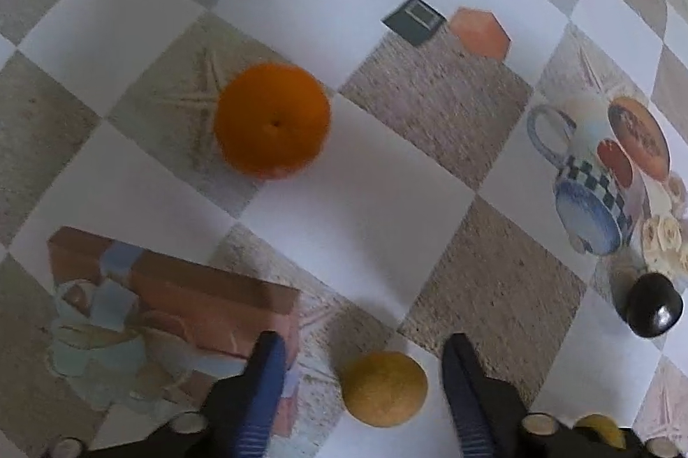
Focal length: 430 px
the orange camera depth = 0.120 metres.
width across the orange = 0.036 metres.
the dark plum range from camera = 0.152 metres.
